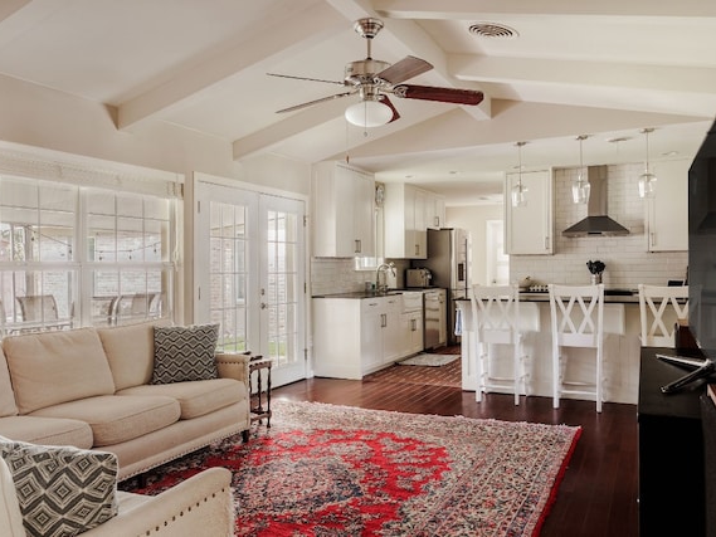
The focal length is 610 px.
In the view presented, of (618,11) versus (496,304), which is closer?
(618,11)

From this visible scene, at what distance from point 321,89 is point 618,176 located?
413cm

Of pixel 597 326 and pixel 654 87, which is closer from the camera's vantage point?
pixel 654 87

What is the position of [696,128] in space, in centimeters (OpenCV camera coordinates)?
(298, -123, 548)

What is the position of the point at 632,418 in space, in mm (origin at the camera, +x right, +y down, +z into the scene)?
(2181, 1191, 4935)

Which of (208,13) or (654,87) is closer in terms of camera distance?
(208,13)

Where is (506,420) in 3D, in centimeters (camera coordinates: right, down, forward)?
(117, 120, 487)

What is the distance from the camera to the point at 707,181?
2363 millimetres

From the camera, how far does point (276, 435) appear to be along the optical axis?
4.43m

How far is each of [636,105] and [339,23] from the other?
108 inches

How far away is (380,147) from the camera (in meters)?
6.61

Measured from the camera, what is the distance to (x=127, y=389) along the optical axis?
156 inches

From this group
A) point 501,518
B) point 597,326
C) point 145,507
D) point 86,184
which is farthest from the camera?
point 597,326

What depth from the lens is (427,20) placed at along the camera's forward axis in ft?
13.6

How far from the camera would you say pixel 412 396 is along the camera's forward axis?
19.0 ft

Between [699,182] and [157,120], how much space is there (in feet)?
12.3

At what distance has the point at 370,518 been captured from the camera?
2945mm

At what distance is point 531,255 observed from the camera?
791 centimetres

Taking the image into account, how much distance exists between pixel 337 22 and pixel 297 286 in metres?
3.51

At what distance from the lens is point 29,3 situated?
2865 millimetres

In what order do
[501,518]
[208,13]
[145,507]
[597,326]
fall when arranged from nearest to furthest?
[145,507] → [501,518] → [208,13] → [597,326]

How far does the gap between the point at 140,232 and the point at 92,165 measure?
2.24ft

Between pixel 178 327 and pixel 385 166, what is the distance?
12.3ft
